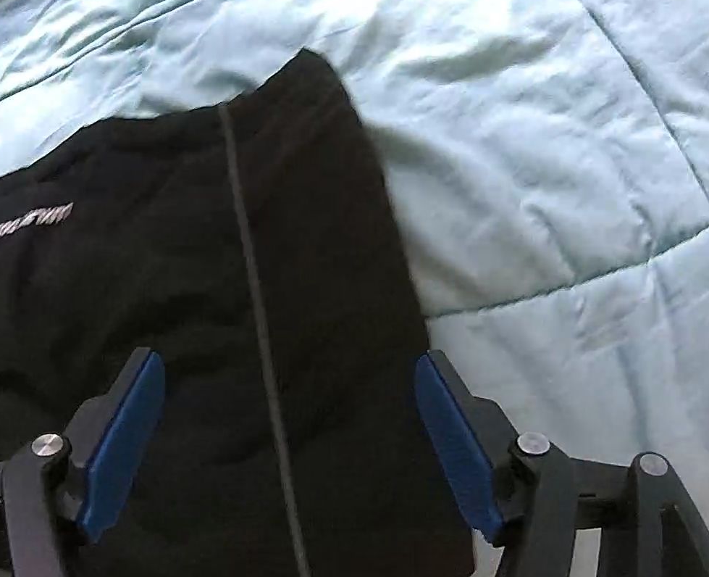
Q1. From where this photo was taken, how far away is the spot at pixel (642, 133) in mm?
A1. 218 mm.

Q2. what is distance of the spot at pixel (564, 7) to the camera
Use mm.
A2. 235 mm.

Q3. What's the z-distance of the spot at pixel (471, 25) from the camera in mm?
A3. 270 mm.

Q4. I want to know how far the spot at pixel (494, 513) is from the spot at pixel (564, 7). Use mm.
A4. 305 mm.

Q5. The spot at pixel (460, 401) is how far from the camera in mm?
A5. 93 mm.

